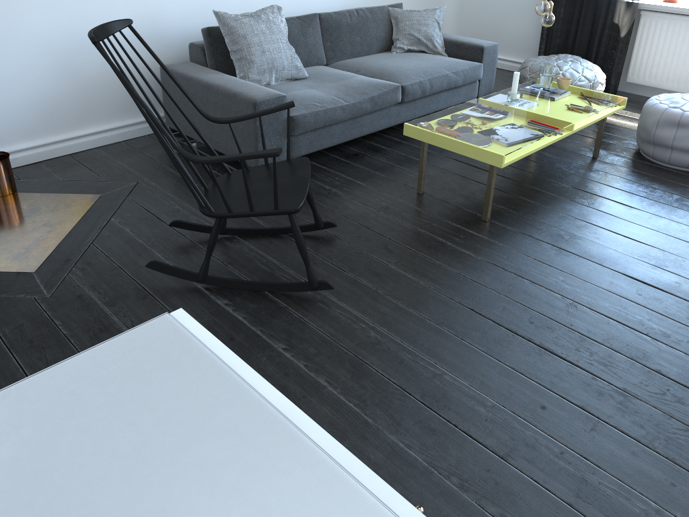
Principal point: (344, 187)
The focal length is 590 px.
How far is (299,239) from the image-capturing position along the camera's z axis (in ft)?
7.54

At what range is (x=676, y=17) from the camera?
15.3 ft

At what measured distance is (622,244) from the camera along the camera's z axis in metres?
2.80

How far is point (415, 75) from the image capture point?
4.09m

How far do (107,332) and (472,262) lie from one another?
1.52 meters

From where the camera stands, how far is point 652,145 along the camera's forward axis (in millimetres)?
3719

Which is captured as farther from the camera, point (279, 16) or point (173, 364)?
point (173, 364)

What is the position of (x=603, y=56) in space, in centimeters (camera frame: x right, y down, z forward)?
(220, -112, 503)

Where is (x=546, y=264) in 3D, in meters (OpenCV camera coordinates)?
(0.90, 0.34, 2.64)

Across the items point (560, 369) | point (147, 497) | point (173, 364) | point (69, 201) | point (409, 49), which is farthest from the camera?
point (173, 364)

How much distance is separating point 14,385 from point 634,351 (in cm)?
979

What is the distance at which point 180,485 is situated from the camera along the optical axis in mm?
8864

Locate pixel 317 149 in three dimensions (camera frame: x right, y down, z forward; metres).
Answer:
(-0.16, -0.23, 3.57)

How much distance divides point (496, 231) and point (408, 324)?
881 mm

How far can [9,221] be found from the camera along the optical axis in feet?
9.45

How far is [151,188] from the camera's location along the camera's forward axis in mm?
3254

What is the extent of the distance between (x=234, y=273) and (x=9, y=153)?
5.94ft

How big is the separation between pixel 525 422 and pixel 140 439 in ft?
29.0

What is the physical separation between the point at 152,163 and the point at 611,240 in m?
2.57

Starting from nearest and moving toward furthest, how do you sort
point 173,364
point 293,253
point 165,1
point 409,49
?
point 293,253
point 165,1
point 409,49
point 173,364

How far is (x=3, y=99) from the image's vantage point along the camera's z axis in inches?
131

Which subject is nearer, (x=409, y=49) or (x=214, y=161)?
(x=214, y=161)

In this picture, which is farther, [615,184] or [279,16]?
[279,16]
